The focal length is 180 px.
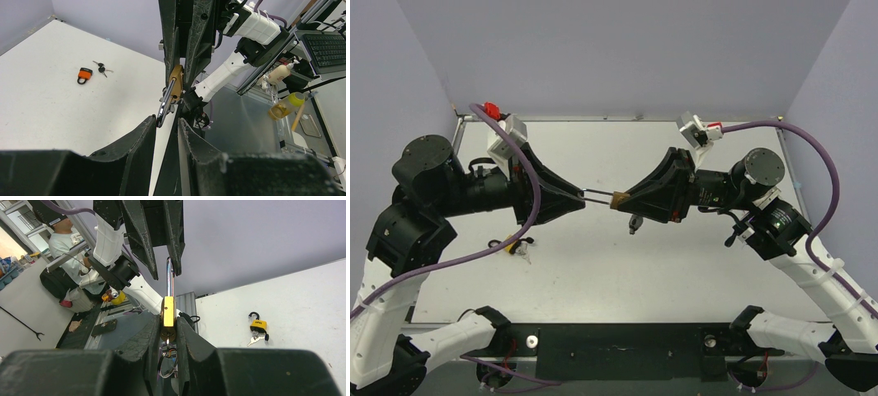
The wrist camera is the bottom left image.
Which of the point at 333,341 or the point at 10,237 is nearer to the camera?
the point at 333,341

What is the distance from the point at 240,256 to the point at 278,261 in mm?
170

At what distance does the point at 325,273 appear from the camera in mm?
672

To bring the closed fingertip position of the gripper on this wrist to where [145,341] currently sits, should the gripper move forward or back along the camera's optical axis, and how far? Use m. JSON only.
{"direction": "back", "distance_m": 0.061}

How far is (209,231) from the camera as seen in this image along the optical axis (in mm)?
675

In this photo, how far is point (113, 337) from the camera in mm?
867

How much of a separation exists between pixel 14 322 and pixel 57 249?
1.22 metres

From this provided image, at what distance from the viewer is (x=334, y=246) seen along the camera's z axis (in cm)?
70.4

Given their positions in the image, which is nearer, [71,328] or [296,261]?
[296,261]

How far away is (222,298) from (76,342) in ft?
7.02

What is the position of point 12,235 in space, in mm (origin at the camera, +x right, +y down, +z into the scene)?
(-2139, -838, 2351)

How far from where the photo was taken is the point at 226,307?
74.2cm

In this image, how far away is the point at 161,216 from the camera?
215 mm

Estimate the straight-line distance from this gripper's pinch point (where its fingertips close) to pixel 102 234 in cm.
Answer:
34.1

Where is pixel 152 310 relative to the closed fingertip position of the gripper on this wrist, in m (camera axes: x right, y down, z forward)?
(-0.059, 0.022, 0.427)

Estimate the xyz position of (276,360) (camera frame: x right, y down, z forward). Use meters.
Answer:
(0.019, 0.011, 0.032)

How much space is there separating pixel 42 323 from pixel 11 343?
412 mm

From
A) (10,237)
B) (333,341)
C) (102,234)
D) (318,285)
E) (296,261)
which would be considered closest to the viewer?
(102,234)

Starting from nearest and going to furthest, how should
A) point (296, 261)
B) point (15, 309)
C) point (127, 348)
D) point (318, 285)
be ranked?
point (127, 348) → point (318, 285) → point (296, 261) → point (15, 309)

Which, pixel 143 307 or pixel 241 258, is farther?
pixel 143 307

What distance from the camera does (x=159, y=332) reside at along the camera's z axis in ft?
0.41

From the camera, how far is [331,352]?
0.48 metres

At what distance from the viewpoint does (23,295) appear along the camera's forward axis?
210.1 cm

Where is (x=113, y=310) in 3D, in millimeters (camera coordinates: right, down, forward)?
(-340, 77, 1037)

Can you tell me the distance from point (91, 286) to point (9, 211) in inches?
70.35

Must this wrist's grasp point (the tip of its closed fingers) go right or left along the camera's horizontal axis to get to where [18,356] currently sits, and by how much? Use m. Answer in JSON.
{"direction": "left", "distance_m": 0.025}

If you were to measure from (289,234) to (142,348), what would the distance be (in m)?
0.80
